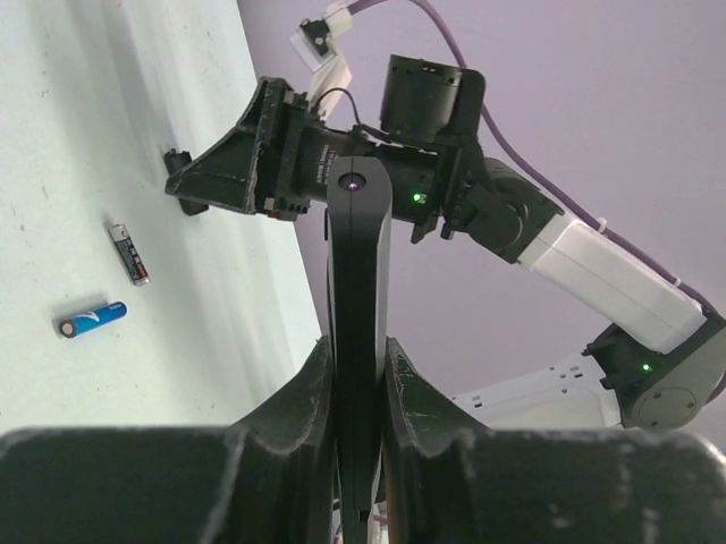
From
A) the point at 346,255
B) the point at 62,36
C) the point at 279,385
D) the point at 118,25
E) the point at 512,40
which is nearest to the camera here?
the point at 346,255

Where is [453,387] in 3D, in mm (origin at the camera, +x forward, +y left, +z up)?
(798, -155, -201)

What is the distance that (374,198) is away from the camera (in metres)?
0.089

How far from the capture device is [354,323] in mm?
95

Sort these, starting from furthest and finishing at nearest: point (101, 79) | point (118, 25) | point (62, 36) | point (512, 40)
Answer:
point (512, 40)
point (118, 25)
point (101, 79)
point (62, 36)

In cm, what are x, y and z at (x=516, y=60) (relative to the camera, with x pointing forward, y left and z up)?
(73.3, -25.0, 35.8)

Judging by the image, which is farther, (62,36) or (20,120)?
(62,36)

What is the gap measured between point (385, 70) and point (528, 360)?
0.563 m

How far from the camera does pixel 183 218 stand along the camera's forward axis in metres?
0.386

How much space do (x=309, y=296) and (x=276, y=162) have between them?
40.5cm

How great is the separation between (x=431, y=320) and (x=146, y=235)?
55.1 cm

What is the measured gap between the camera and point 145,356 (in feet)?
0.965

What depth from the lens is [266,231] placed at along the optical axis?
591 mm

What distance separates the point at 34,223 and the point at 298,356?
0.401 metres

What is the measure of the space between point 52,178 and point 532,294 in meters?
0.700

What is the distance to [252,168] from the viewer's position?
327mm

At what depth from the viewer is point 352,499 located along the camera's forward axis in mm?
116

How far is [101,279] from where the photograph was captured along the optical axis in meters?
0.271

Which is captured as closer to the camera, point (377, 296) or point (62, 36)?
point (377, 296)

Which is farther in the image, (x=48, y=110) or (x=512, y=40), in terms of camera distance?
(x=512, y=40)

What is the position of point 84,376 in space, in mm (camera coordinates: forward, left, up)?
(241, 155, -56)

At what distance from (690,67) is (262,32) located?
71.4 cm

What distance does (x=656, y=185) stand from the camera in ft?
2.387
